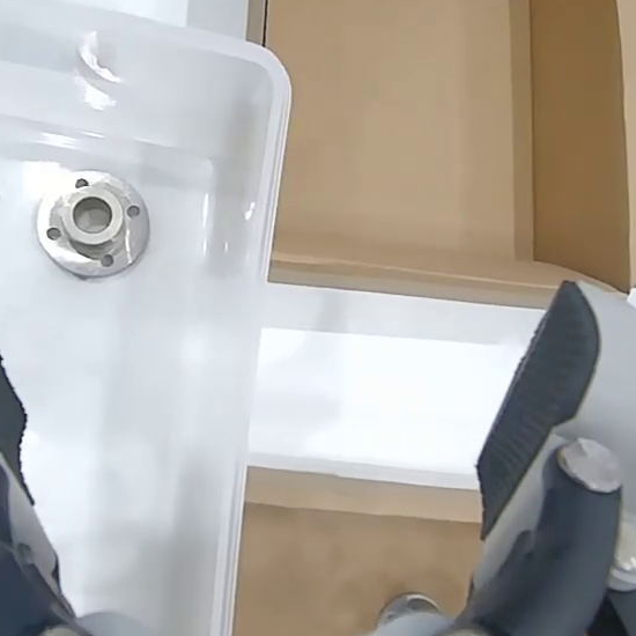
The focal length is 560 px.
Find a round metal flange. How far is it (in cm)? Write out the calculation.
Pixel: (93, 226)
Edges: (57, 262), (132, 187)
Size in pixels = √((132 − 57)² + (262 − 187)²) = 106 px
Actual size ≈ 5.5 cm
Distance from the camera = focal length × actual size / size in pixels = 560 × 5.5 / 106 = 29.1 cm
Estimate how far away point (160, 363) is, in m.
0.30
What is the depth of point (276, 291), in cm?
31.8
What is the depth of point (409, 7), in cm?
36.4
